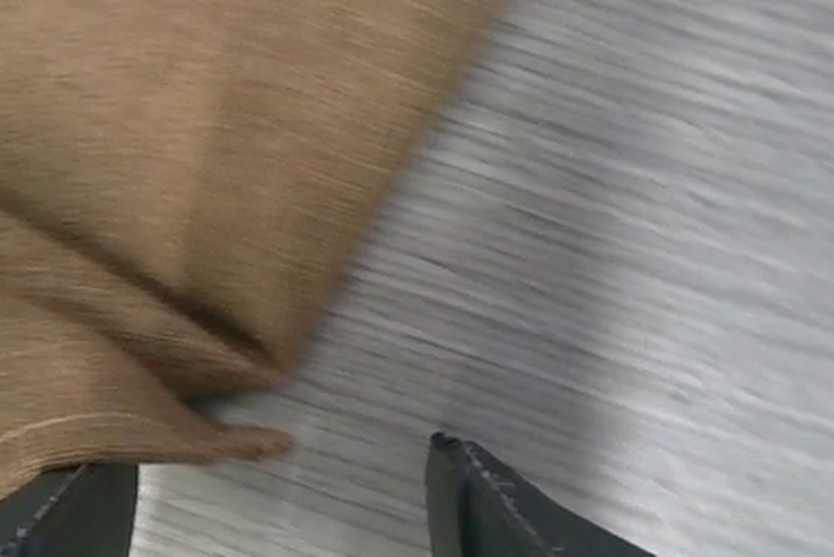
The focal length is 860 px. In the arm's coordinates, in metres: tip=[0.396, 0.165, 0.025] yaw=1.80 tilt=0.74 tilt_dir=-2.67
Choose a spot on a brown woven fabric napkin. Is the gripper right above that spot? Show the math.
Brown woven fabric napkin: at (5, 140)
Spot straight below the gripper: (293, 448)
Error right in the picture ≈ -0.051 m
Error up in the picture ≈ 0.055 m
Picture right, in the arm's axes = (cos(yaw), sin(yaw)) = (cos(1.80), sin(1.80)) = (-0.227, 0.974)
Picture up, in the arm's axes = (-sin(yaw), cos(yaw)) = (-0.974, -0.227)
Move = error right × picture right + error up × picture up = -0.051 × (-0.227, 0.974) + 0.055 × (-0.974, -0.227) = (-0.042, -0.062) m
New position = tip + move = (0.396, 0.165) + (-0.042, -0.062) = (0.354, 0.103) m
Length of the move = √((-0.042)² + (-0.062)²) = 0.075 m
Lined up (within 0.02 m)? 0.075 ≥ 0.02, so no
